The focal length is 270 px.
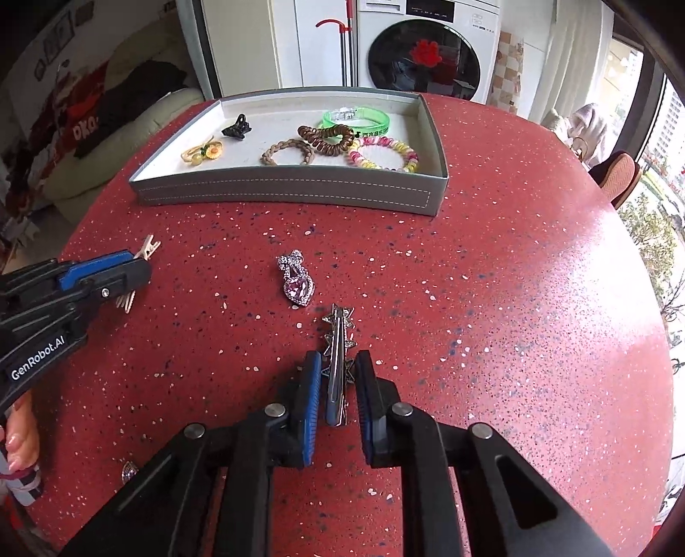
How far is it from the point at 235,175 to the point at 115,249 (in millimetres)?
152

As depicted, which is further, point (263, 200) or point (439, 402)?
point (263, 200)

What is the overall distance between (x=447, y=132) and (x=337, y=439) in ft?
1.127

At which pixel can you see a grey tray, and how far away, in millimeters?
[282,190], 192 millimeters

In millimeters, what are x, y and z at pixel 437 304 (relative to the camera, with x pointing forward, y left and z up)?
(152, -57, -15)

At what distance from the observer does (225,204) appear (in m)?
0.208

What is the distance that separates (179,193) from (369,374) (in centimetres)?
22.4

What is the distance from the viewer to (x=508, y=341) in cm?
13.6

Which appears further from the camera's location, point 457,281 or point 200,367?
point 457,281

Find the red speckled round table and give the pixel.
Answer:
[514,301]

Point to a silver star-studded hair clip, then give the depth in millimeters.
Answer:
[338,355], 123 millimeters

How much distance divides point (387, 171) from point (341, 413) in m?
0.146

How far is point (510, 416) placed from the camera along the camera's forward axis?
111 mm

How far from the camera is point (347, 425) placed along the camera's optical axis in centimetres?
11.6

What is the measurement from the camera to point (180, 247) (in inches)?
7.23

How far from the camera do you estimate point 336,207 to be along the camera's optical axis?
0.198 meters

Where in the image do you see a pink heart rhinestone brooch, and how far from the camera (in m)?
(297, 281), 0.152 m

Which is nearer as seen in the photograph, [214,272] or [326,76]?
[214,272]

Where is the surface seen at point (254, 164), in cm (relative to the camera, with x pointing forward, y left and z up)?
(23.3, 8.5, 11.3)

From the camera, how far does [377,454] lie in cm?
6.1

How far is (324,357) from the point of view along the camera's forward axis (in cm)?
13.5
